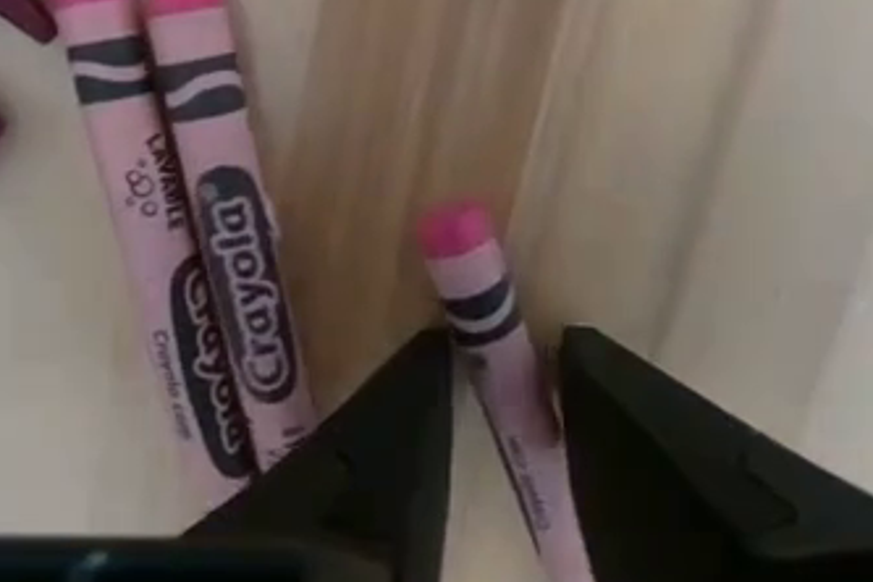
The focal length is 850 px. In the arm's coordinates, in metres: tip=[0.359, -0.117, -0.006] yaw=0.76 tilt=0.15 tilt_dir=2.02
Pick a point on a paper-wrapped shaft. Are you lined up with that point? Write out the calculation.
Paper-wrapped shaft: at (502, 389)
Spot straight below the gripper: (518, 358)
Gap right in the image ~ -0.003 m
Gap up in the image ~ -0.001 m
Image right, in the arm's axes = (cos(yaw), sin(yaw)) = (cos(0.76), sin(0.76)) = (0.725, 0.689)
Image up, in the arm's axes = (-sin(yaw), cos(yaw)) = (-0.689, 0.725)
Move = gap right * image right + gap up * image up = -0.003 * (0.725, 0.689) + (-0.001) * (-0.689, 0.725) = (-0.001, -0.003) m
Target = tip + move = (0.359, -0.117) + (-0.001, -0.003) = (0.358, -0.120) m
Distance to move = sqrt((-0.001)**2 + (-0.003)**2) = 0.003 m
Lined up (within 0.02 m)? 0.003 < 0.02, so yes
